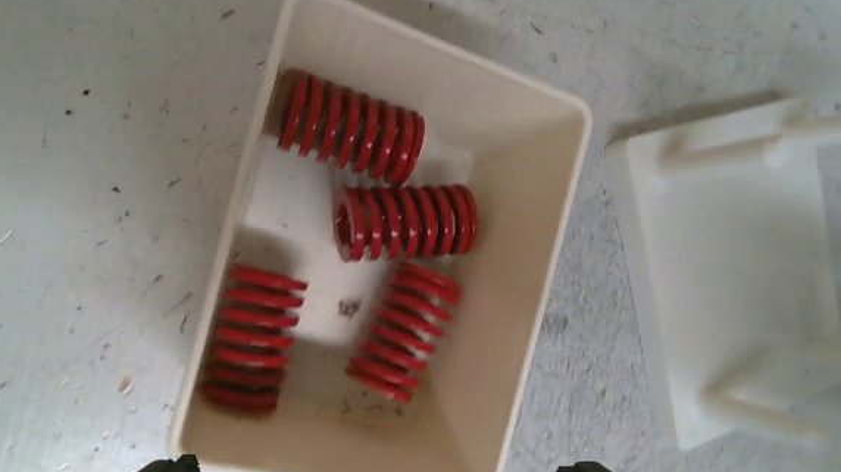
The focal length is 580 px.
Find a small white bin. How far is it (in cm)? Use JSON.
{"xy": [506, 136], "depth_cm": 22.7}
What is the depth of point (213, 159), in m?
0.227
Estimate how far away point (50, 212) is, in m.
0.212
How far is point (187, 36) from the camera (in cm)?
22.1
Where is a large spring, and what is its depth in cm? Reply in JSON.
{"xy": [368, 133], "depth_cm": 21.4}
